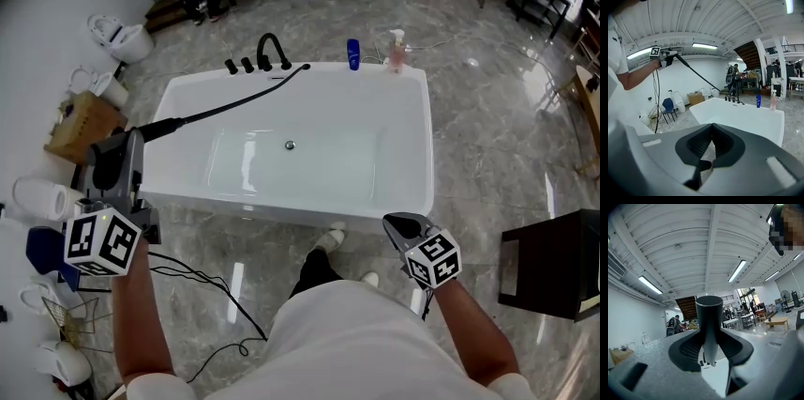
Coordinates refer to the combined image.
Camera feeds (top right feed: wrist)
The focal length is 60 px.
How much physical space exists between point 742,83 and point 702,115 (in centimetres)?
282.8

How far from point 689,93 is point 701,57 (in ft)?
7.17

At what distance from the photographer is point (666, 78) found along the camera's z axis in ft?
8.70

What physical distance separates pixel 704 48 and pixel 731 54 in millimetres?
2356

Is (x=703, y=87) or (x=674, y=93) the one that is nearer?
(x=674, y=93)

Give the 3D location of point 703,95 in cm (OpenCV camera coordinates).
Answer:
(-11.4, -13.3, 307.7)

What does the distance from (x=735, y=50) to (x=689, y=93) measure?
388.2 centimetres

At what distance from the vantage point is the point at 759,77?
7.280 feet

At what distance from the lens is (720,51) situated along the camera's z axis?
9.987 feet

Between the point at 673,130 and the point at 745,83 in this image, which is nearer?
the point at 673,130

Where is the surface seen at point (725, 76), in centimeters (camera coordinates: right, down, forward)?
(155.9, -174.5, 428.3)

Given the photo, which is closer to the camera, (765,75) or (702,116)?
(702,116)

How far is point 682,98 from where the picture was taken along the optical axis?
10.392 ft

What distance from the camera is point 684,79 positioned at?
307.5 centimetres

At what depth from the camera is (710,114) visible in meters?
1.47

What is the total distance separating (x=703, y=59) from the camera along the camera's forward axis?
3320 mm

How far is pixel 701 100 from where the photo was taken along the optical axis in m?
2.78
